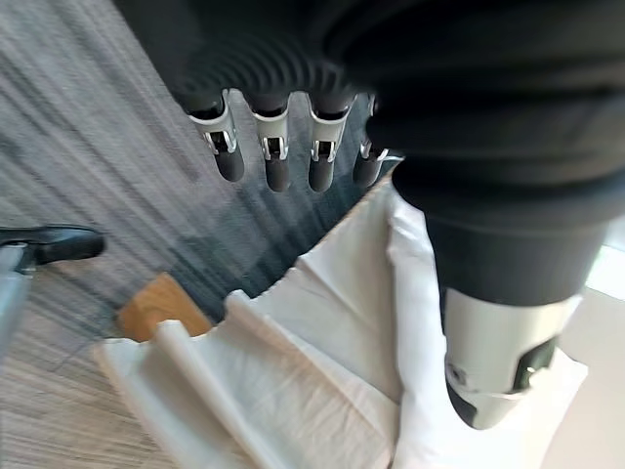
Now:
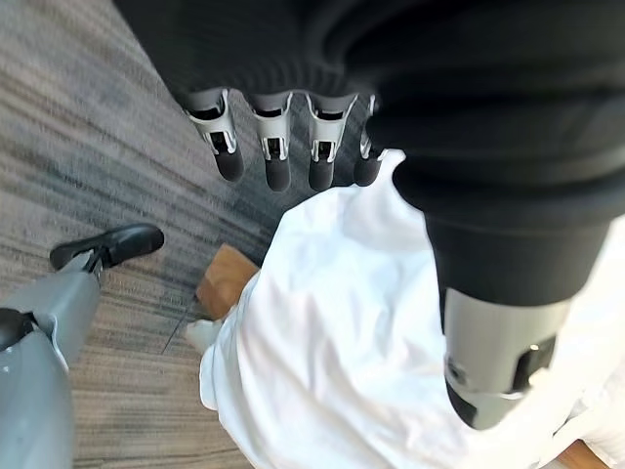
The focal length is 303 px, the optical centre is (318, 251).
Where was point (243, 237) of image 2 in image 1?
[188, 271]
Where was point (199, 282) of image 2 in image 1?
[125, 305]
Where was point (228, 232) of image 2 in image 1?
[173, 261]
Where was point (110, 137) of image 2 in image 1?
[90, 144]
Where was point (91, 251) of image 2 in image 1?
[24, 244]
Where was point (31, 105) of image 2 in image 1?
[20, 92]
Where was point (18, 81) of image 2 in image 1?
[16, 67]
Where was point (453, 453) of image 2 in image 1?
out of view
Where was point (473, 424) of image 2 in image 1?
on the gripper
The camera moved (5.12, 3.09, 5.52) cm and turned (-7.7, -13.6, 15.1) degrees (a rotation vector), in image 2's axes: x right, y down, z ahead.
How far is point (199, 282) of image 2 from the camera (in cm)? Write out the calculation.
Match in image 1: (125, 305)
Lens distortion: small
With the camera's turn undone = (125, 305) rotated by (7.7, 13.6, -15.1) degrees = (229, 294)
Parallax in x = 229 - 199 = 30 px
Pixels from centre = 229 - 318 = -89 px
Depth = (focal length · move right - pixels from centre · move ahead) / parallax = (303 · 5.12 - (-89) · 5.52) / 30 = (1551.36 - (-491.28)) / 30 = 2042.64 / 30 = 68.1 cm
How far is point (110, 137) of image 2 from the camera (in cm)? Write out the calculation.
Match in image 1: (90, 144)
Lens distortion: small
With the camera's turn undone = (90, 144) rotated by (7.7, 13.6, -15.1) degrees = (158, 165)
Parallax in x = 158 - 110 = 48 px
Pixels from centre = 158 - 318 = -160 px
Depth = (focal length · move right - pixels from centre · move ahead) / parallax = (303 · 5.12 - (-160) · 5.52) / 48 = (1551.36 - (-883.2)) / 48 = 2434.56 / 48 = 50.7 cm
